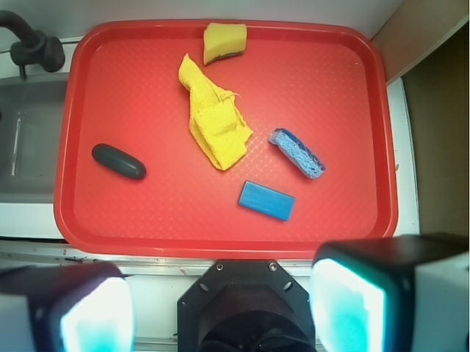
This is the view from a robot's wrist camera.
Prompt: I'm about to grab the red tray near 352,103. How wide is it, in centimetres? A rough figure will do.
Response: Around 41 cm across.

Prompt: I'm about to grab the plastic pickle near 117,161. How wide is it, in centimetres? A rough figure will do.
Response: Around 3 cm across.

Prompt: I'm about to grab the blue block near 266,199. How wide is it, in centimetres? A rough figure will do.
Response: Around 3 cm across.

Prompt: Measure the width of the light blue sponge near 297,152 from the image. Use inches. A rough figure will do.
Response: The light blue sponge near 297,152: about 1 in.

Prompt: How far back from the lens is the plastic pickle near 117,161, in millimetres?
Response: I'd say 280 mm.

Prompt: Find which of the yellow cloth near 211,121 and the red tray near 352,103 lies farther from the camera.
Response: It would be the red tray.

